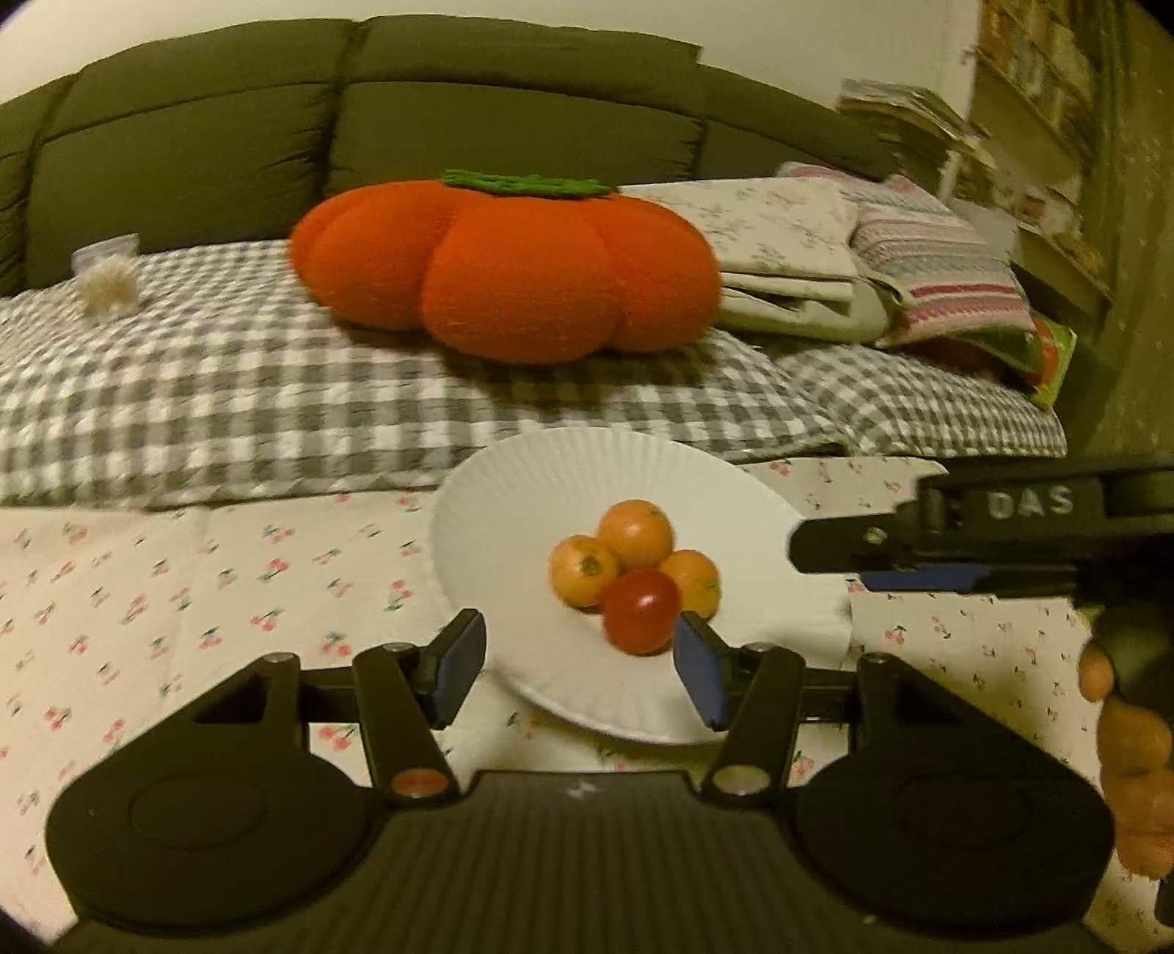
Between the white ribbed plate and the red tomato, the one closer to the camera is the red tomato.
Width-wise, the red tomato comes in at 1.4 inches.
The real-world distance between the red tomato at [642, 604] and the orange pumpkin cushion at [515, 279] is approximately 7.9 inches.
